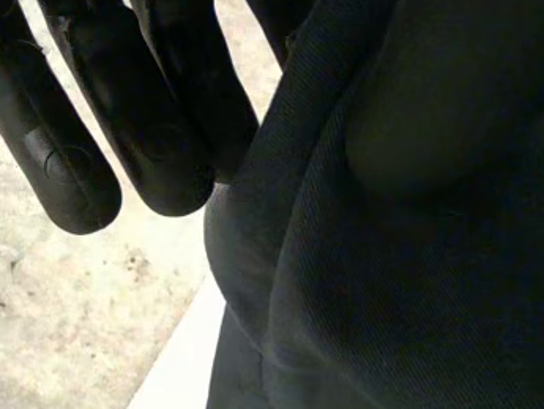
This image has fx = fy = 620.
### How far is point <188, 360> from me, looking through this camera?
The camera is 21.3 in from point <188, 360>.

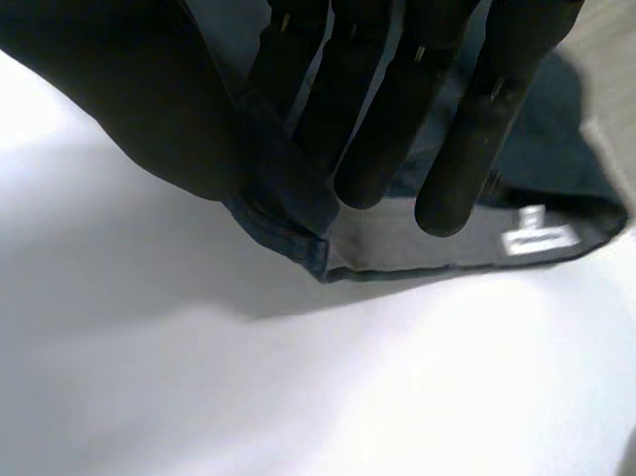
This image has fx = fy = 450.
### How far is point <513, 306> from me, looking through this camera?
The camera is 11.9 in from point <513, 306>.

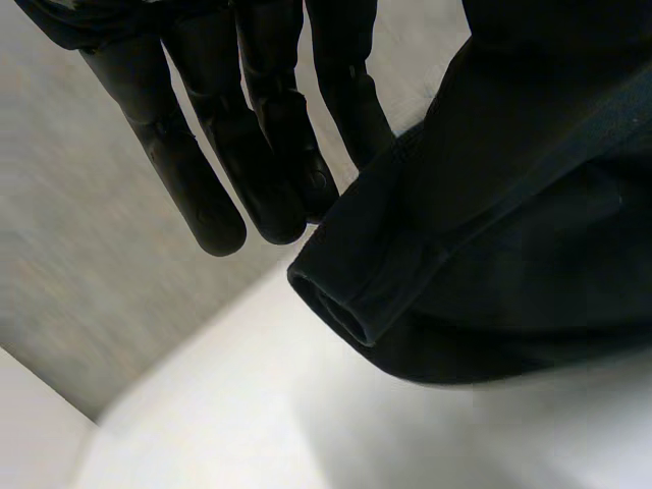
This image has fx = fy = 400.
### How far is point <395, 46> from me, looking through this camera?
The camera is 26.9 in from point <395, 46>.

